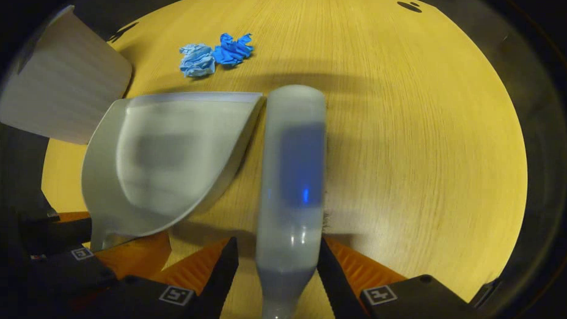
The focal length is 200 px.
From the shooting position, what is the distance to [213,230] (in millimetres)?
153

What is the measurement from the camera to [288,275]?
0.09m

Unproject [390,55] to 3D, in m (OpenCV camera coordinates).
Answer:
(0.130, -0.143, 0.176)

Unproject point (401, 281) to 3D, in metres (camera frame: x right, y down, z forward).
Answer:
(0.058, 0.064, 0.062)

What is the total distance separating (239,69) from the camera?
0.19 meters

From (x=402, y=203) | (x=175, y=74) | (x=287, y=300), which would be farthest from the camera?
(x=175, y=74)

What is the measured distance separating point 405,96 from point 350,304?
0.661ft

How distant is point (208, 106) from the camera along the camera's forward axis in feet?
0.57

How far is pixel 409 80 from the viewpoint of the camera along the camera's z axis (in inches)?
6.54

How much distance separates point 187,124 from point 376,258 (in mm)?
225

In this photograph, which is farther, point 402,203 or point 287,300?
point 402,203

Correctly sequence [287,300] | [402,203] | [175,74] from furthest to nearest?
1. [175,74]
2. [402,203]
3. [287,300]

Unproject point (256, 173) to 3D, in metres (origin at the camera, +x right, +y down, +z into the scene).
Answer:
(-0.022, 0.013, 0.160)

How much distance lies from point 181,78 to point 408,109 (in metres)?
0.26

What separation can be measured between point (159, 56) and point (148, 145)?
0.18 metres

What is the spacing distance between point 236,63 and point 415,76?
7.98 inches

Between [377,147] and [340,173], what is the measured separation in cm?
4.3

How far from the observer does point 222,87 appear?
0.19 metres

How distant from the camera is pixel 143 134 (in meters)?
0.18

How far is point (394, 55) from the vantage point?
176mm

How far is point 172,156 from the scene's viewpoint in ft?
0.56

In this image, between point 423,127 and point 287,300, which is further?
point 423,127
